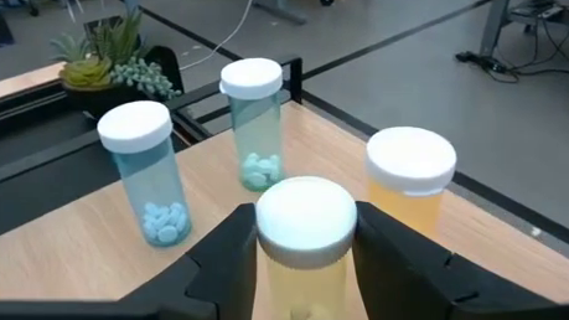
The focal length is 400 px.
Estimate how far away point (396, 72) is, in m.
2.366
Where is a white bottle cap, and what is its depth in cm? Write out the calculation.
Pixel: (412, 155)
Edge pixels: (366, 157), (455, 165)
Apparent size = √((455 − 366)² + (165 − 157)²) = 89 px
Physical size ≈ 2.6 cm
Distance from the camera = focal length × physical size / apparent size = 400 × 2.6 / 89 = 11.7 cm
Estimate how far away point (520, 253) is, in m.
0.164
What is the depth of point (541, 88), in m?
2.095
